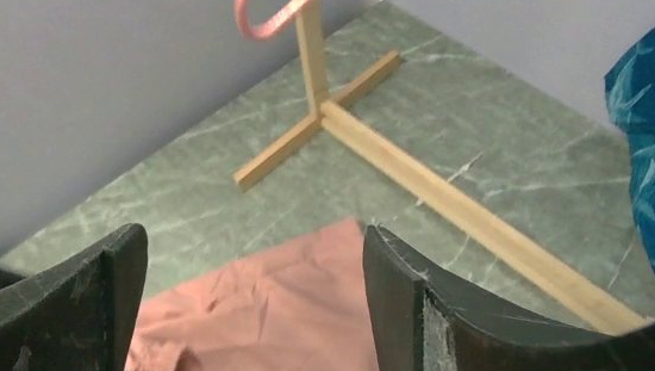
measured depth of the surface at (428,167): 601 mm
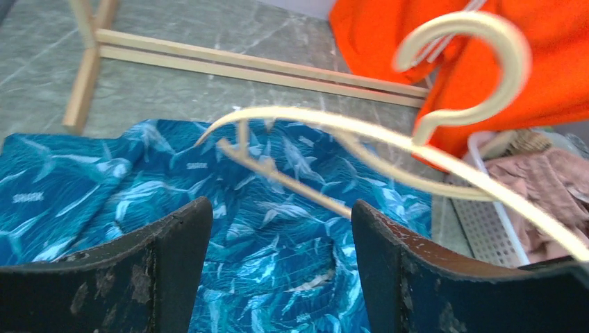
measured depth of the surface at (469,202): 472 mm
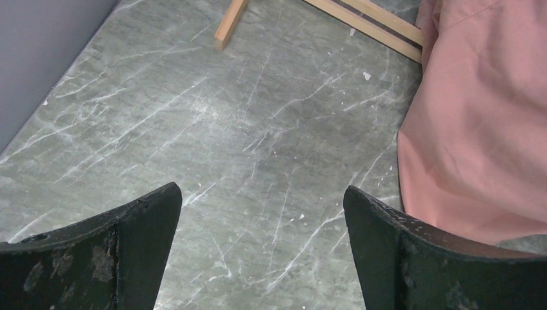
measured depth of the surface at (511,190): 285 mm
